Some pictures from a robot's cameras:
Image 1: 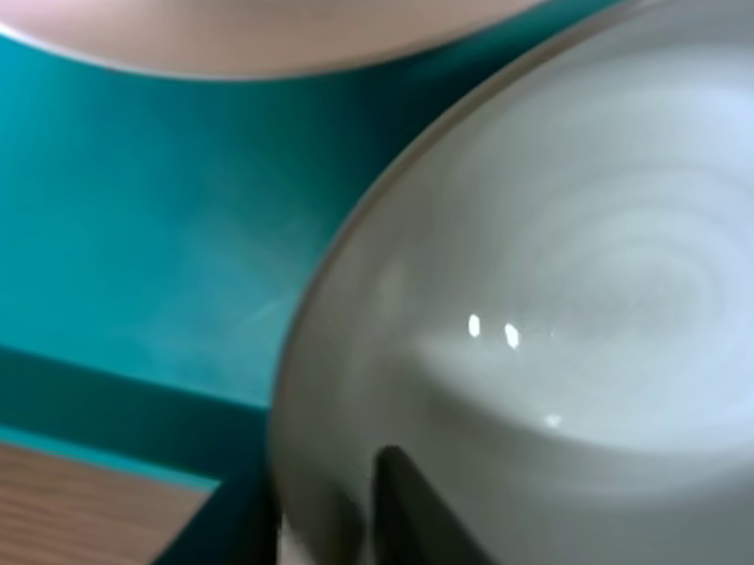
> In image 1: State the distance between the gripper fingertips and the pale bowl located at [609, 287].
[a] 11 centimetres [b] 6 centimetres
b
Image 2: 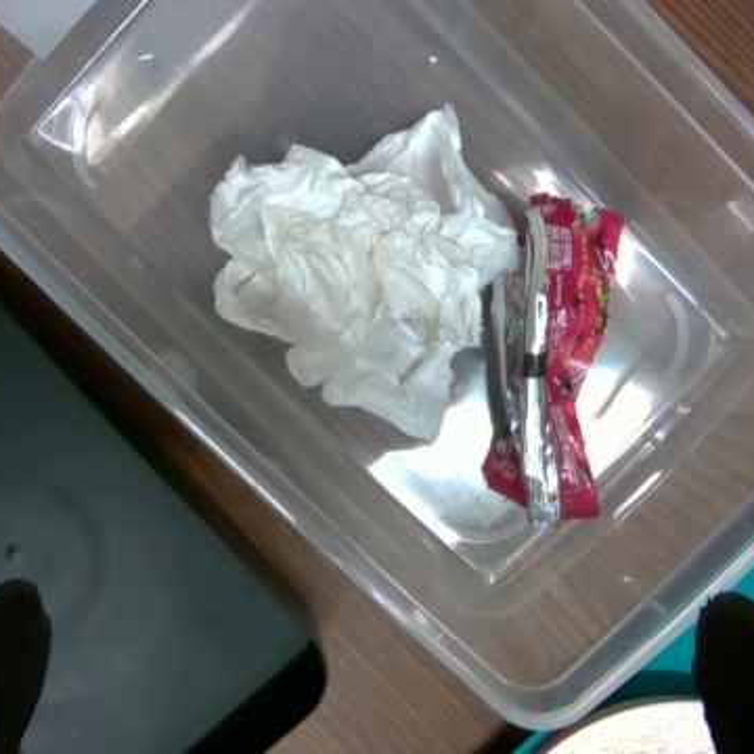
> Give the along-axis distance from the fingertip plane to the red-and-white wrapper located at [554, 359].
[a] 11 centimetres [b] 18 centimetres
b
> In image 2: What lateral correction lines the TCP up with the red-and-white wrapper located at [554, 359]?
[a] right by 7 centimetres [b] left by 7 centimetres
a
